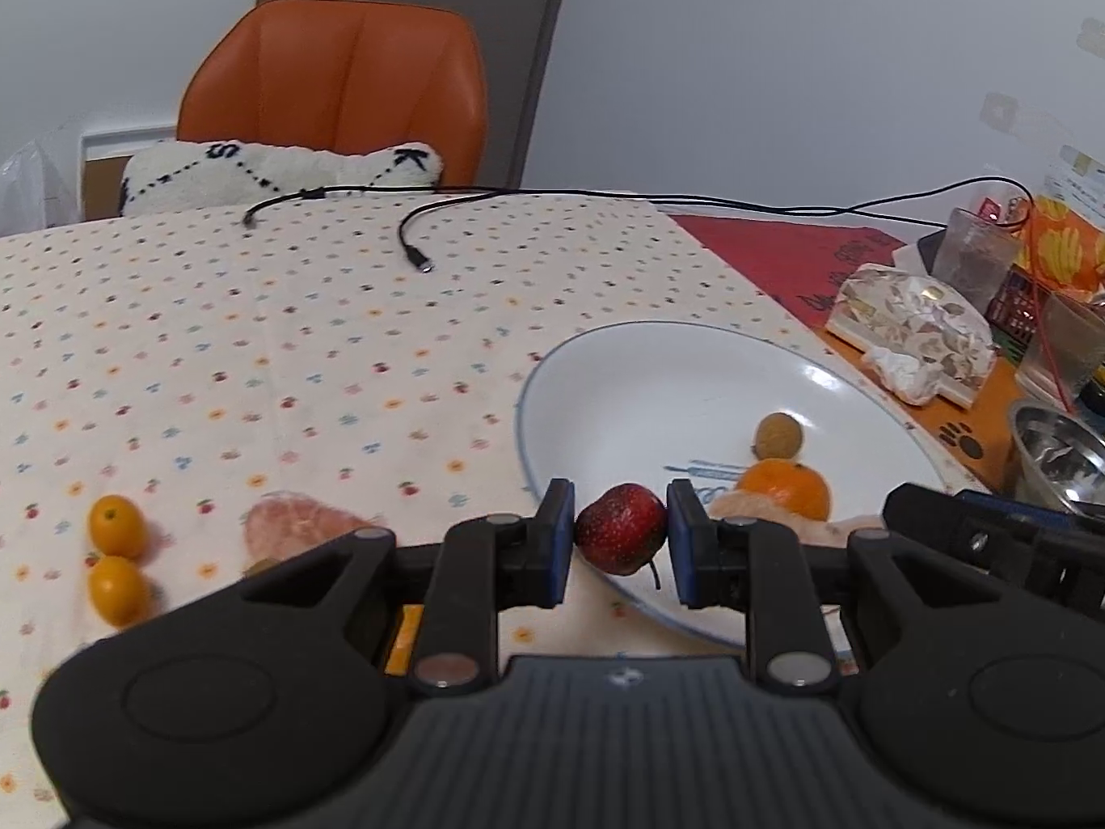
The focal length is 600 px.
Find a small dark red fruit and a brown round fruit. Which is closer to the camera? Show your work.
Small dark red fruit: pixel (622, 527), depth ~ 13.7 cm
Brown round fruit: pixel (780, 437), depth ~ 29.3 cm
Depths: 13.7 < 29.3
Closer to the camera: small dark red fruit
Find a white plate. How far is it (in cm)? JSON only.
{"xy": [650, 403], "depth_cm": 31.1}
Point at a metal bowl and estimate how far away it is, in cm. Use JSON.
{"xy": [1063, 466], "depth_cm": 35.1}
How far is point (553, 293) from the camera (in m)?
0.414
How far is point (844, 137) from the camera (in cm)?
94.9
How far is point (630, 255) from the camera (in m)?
0.506
